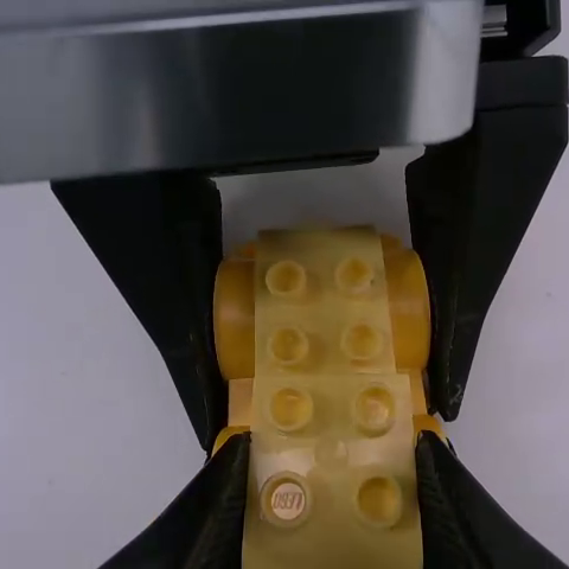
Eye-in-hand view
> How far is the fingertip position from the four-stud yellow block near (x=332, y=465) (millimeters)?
about 9 mm
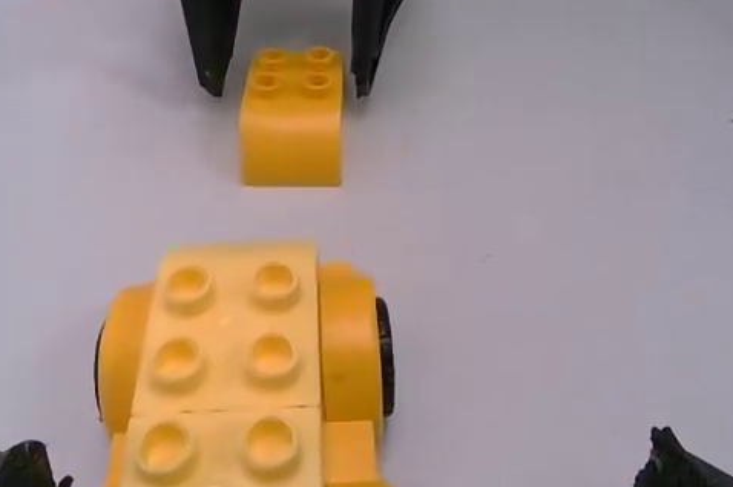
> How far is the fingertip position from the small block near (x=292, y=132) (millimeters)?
about 117 mm
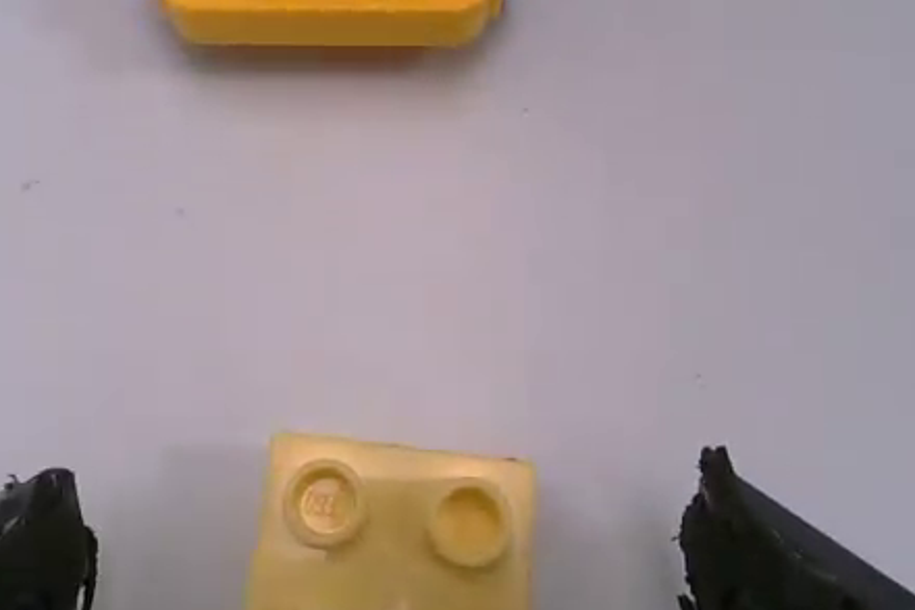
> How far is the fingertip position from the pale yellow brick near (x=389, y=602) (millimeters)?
about 9 mm
